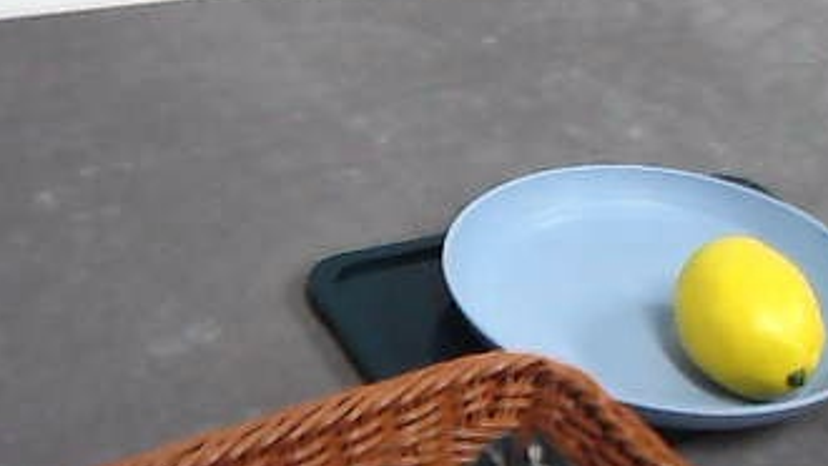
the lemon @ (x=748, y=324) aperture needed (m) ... 0.066
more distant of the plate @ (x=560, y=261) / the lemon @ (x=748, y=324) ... plate
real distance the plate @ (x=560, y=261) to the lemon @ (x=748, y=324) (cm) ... 12.6
